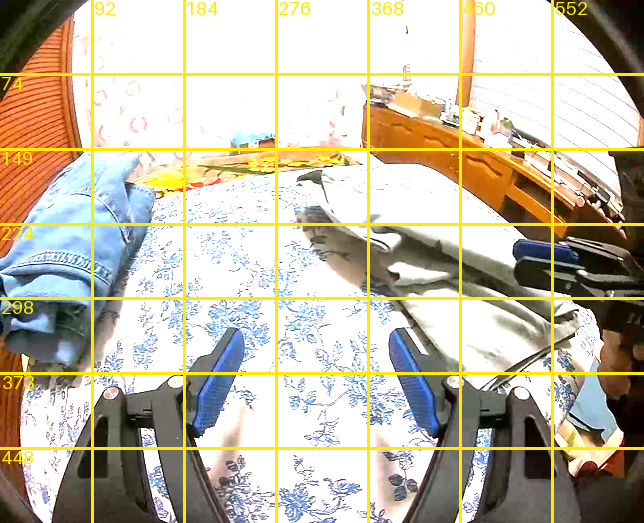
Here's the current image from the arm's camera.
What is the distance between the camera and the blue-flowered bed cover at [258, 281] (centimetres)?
20.6
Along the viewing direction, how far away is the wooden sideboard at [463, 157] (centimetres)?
117.0
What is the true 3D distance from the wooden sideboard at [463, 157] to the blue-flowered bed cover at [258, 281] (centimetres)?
149.4
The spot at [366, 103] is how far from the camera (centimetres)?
185.2
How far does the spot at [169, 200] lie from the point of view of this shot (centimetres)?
31.5
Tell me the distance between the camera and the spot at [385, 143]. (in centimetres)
180.4
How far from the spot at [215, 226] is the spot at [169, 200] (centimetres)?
12.7
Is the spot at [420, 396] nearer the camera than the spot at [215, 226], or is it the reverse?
spot at [420, 396]
